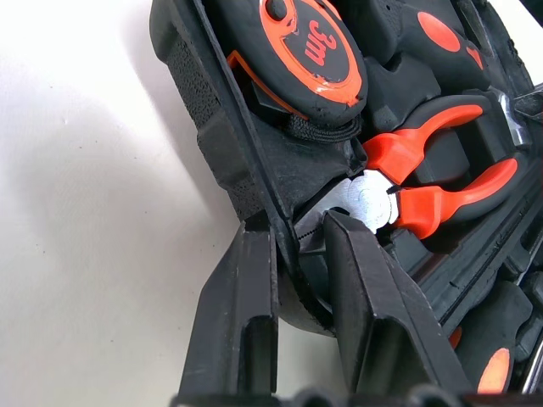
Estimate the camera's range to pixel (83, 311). 9.4 cm
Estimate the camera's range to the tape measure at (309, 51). 10.3 cm
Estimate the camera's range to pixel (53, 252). 9.4 cm
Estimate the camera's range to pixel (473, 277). 13.1 cm
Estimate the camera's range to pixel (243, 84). 9.5 cm
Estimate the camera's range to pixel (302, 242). 9.5 cm
